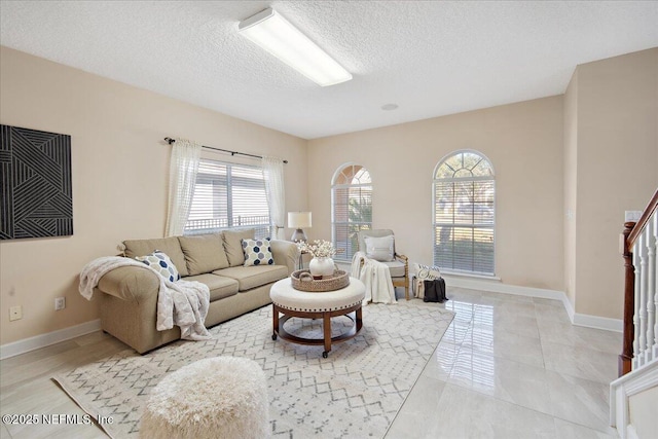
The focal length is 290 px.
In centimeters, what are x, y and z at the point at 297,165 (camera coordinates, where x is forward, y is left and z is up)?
(591, 64, 110)

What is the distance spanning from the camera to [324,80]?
3182mm

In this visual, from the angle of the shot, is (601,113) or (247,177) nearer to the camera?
(601,113)

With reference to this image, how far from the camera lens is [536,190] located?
4035 millimetres

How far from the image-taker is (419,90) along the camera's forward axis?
3.62 m

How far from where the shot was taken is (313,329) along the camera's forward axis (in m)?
3.10

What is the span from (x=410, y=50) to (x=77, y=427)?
3.73 metres

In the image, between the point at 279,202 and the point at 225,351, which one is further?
the point at 279,202

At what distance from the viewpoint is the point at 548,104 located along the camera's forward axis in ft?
12.8

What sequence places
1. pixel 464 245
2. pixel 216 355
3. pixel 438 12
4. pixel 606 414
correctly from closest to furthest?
pixel 606 414 < pixel 438 12 < pixel 216 355 < pixel 464 245

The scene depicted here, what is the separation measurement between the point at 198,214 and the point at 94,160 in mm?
1345

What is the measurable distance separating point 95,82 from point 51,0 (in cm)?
124

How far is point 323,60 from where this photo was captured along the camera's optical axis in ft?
9.16

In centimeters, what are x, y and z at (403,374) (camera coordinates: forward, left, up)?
(225, -57, -120)

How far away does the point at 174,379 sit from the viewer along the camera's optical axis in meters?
1.43

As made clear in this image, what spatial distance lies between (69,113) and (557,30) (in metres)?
4.56

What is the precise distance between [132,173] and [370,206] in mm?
3714

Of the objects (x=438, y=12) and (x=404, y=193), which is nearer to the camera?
(x=438, y=12)

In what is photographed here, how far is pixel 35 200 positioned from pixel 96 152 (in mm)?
721

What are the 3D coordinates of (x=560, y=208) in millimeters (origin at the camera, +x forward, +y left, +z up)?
(3885, -3085, 150)

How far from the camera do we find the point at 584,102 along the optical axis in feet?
9.95

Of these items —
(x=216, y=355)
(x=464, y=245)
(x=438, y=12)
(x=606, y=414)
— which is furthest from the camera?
(x=464, y=245)

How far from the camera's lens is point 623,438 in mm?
1569
